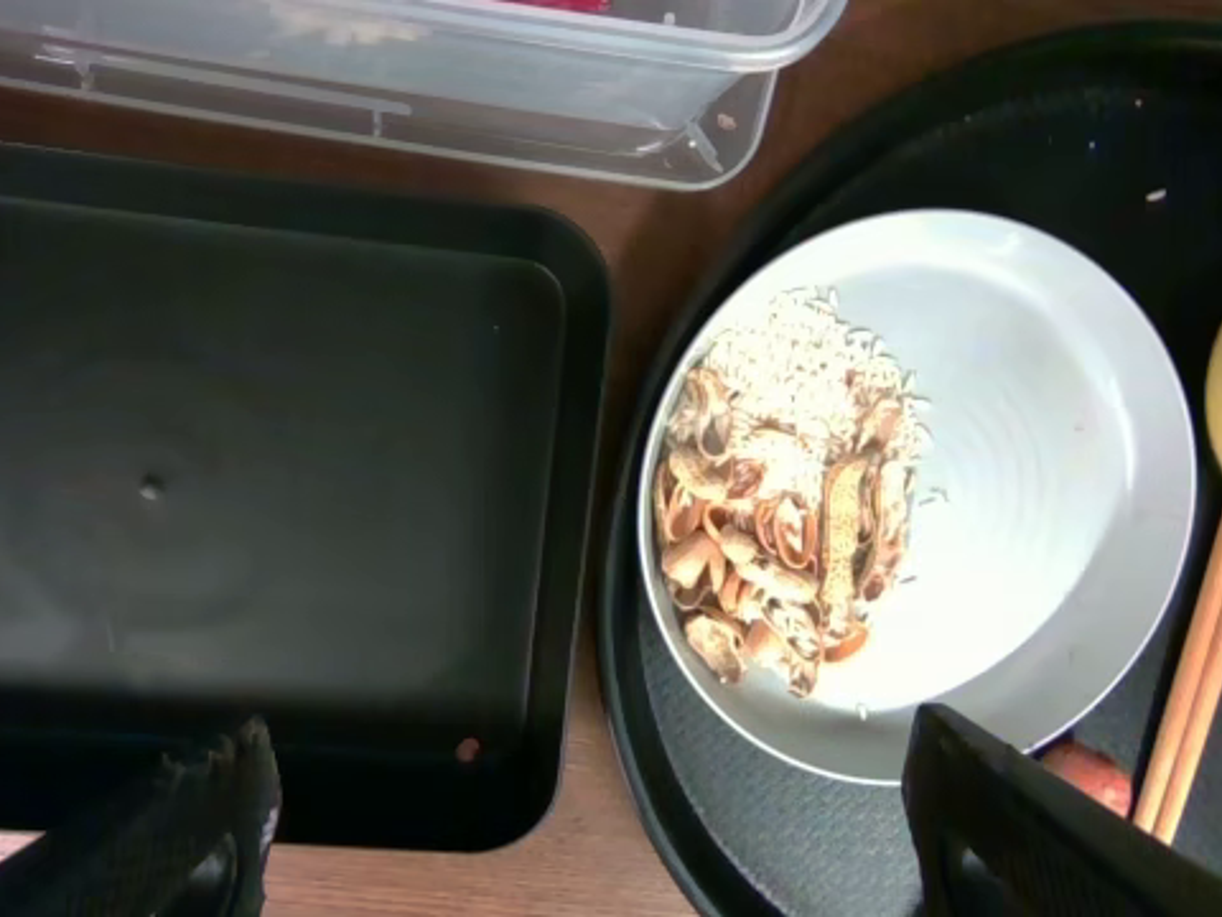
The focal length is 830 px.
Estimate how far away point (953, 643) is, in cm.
28.9
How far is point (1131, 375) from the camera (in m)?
0.272
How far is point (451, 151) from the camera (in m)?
0.255
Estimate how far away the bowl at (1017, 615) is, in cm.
27.3
